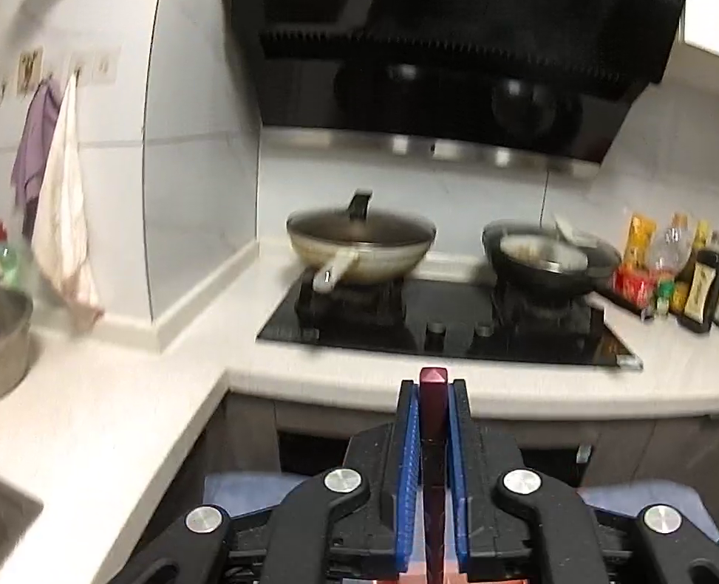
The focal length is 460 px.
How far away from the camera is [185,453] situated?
1.897ft

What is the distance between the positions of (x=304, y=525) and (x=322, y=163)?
3.904 feet

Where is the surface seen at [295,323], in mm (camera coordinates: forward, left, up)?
(896, 127, -63)

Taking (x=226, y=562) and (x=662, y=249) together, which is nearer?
(x=226, y=562)

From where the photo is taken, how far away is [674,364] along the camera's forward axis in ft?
2.591

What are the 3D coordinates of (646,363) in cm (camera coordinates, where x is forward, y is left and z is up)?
(79.9, -58.8, -15.7)

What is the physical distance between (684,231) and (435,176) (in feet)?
2.408

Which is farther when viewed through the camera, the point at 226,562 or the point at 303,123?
the point at 303,123

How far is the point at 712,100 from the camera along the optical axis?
38.14 inches

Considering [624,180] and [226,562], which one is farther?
[624,180]

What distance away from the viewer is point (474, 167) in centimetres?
114.7

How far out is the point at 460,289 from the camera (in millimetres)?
1151

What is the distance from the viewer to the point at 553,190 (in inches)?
44.88

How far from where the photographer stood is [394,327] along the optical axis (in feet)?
3.008

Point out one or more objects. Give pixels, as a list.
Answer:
- dark red chopstick [434, 531]

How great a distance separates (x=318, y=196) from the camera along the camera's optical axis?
122.6 centimetres

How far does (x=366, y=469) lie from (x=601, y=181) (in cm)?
126.9

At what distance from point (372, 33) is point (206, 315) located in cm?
65.1
